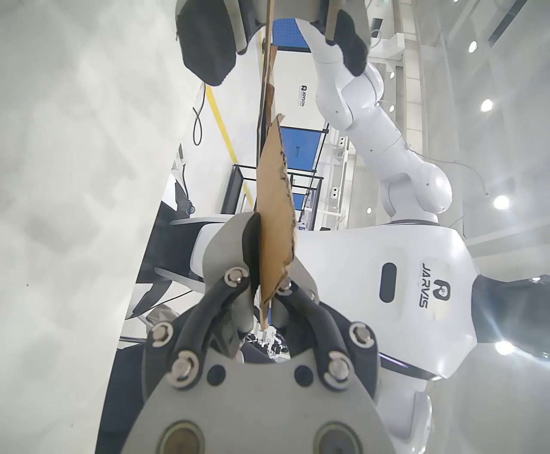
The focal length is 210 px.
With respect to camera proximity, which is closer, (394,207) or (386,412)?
(386,412)

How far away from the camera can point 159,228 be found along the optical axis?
784 millimetres

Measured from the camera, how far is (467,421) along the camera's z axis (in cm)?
250.5

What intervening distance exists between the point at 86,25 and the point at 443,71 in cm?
605.4

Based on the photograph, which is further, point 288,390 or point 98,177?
point 98,177

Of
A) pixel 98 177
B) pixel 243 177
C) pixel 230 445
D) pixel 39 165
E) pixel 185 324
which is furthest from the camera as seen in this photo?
pixel 243 177

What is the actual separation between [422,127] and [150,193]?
588.3cm

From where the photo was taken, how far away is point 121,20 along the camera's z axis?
23.3cm

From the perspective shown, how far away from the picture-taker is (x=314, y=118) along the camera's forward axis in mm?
3689

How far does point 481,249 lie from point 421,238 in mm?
4207

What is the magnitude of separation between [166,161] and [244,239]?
36.1 cm

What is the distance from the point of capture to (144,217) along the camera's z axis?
36.3 cm

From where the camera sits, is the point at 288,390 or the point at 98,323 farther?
the point at 98,323

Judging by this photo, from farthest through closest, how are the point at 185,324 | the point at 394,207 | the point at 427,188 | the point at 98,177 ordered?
the point at 394,207 → the point at 427,188 → the point at 98,177 → the point at 185,324

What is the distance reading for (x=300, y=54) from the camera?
9.451ft

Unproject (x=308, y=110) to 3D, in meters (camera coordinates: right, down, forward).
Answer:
(0.808, -2.125, 3.585)

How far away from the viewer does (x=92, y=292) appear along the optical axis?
27.5 centimetres

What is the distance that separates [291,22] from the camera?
2398 mm

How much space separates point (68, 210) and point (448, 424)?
16.483 ft

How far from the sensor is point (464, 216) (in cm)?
346.9

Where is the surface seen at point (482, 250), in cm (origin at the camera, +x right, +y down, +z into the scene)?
(352.0, 31.6, 305.8)

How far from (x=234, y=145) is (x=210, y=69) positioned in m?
2.464

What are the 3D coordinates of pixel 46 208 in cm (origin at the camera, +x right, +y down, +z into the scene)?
(-22.7, -2.3, 20.1)
